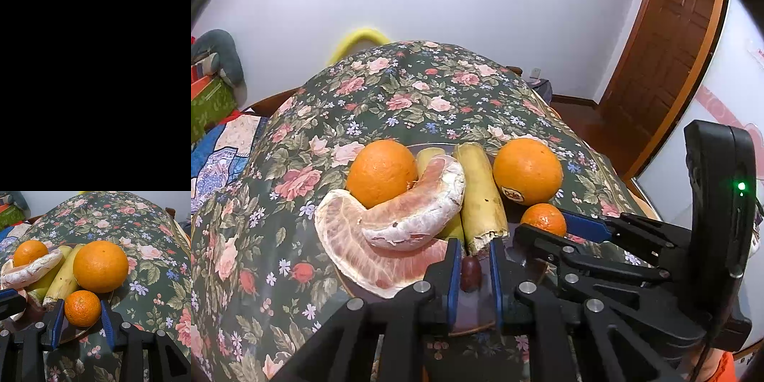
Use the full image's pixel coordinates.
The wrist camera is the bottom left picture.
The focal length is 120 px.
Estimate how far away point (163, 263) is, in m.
0.17
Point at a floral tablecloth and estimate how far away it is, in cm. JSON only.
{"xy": [162, 271], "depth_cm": 16.4}
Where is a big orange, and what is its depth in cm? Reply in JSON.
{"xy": [101, 266], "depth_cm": 11.6}
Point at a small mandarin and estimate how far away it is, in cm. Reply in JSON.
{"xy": [82, 308], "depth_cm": 10.4}
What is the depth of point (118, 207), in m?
0.37
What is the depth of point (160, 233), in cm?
24.9
